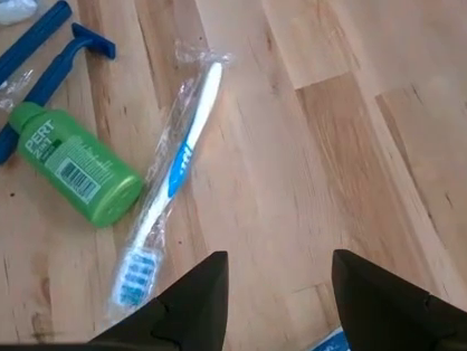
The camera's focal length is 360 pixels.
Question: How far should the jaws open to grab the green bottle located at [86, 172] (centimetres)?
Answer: 3.6 centimetres

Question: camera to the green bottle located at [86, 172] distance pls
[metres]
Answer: 0.205 metres

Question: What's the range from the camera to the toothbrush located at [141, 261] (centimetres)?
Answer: 19.9 centimetres

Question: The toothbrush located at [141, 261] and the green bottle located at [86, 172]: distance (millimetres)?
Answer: 60 millimetres

